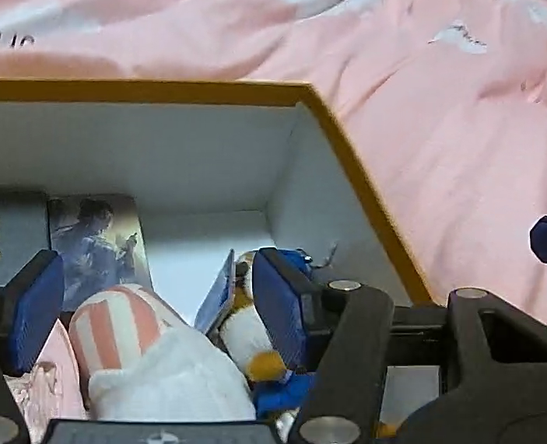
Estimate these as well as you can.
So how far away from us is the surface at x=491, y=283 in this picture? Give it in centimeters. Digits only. 30.9
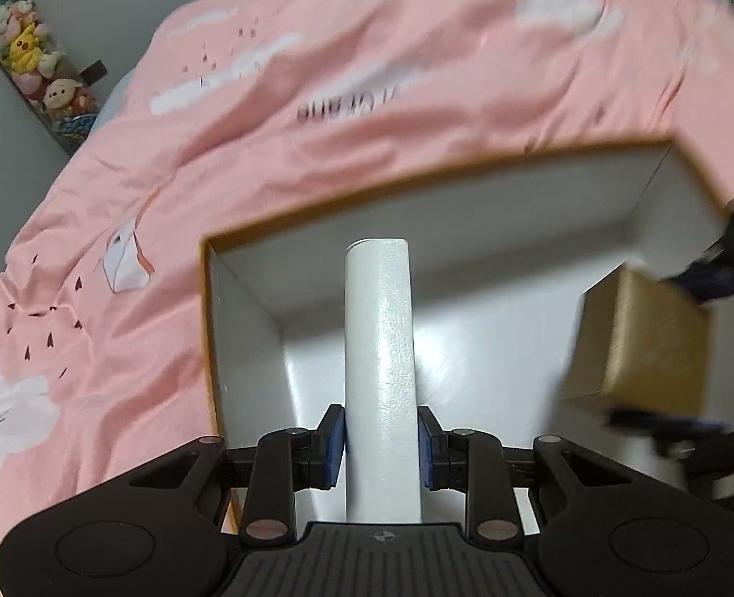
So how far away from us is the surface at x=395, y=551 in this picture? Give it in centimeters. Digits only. 5.5
